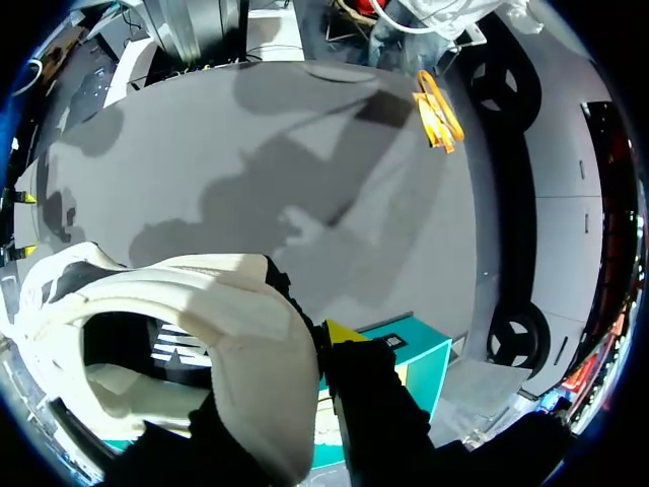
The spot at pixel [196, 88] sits 0.32 m from the camera.
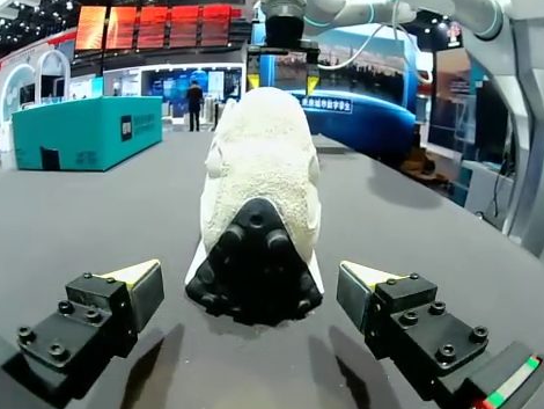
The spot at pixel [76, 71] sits 4.16 m from the camera.
